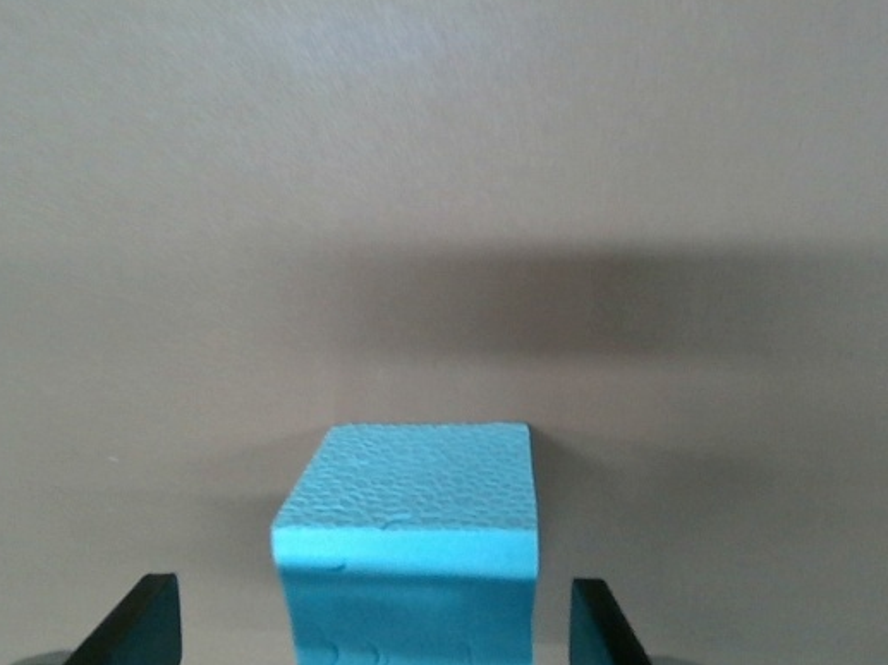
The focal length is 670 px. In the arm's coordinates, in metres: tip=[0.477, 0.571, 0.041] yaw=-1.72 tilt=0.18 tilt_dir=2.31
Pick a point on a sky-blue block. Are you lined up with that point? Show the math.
Sky-blue block: pixel (407, 528)
Where the gripper would land: (381, 593)
Offset right in the image ~ 0.008 m
Offset up in the image ~ 0.020 m
Image right, in the arm's axes = (cos(yaw), sin(yaw)) = (cos(-1.72), sin(-1.72)) = (-0.149, -0.989)
Image up, in the arm's axes = (-sin(yaw), cos(yaw)) = (0.989, -0.149)
Move = offset right * image right + offset up * image up = 0.008 * (-0.149, -0.989) + 0.020 * (0.989, -0.149) = (0.019, -0.011) m
New position = tip + move = (0.477, 0.571) + (0.019, -0.011) = (0.496, 0.560) m
Distance to move = sqrt(0.019**2 + (-0.011)**2) = 0.022 m
Lined up (within 0.02 m)? 0.022 >= 0.02, so no
